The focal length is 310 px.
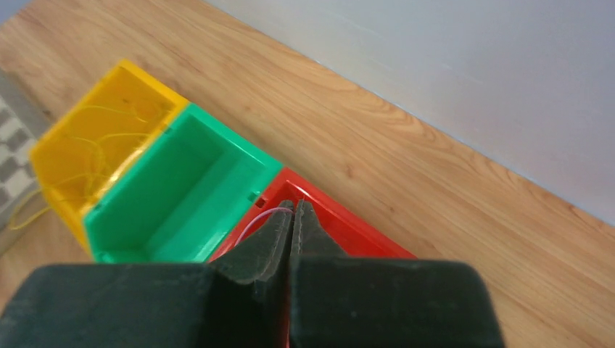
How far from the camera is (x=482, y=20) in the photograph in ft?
0.634

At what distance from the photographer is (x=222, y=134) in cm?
27.2

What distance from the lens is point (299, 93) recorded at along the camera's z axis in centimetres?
36.9

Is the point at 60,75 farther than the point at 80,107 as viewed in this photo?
Yes

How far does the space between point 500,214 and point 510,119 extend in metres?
0.086

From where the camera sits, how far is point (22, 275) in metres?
0.353

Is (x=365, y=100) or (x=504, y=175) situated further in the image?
(x=365, y=100)

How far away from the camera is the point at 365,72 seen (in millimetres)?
326

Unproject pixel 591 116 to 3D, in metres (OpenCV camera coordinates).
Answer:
(0.179, -0.035, 0.192)

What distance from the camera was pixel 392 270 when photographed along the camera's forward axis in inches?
1.32

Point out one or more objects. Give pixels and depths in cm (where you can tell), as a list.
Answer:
- red bin [362,235]: 21.4 cm
- thin red cable [254,220]

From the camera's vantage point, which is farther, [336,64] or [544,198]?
[336,64]

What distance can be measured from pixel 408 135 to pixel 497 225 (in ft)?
0.380

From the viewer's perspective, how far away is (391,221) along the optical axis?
0.290 metres

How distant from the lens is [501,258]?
259 millimetres

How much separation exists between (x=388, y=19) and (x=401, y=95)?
0.086 meters

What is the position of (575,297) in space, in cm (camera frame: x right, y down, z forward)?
(20.9, 9.7, 23.8)

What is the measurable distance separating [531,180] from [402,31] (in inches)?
6.91
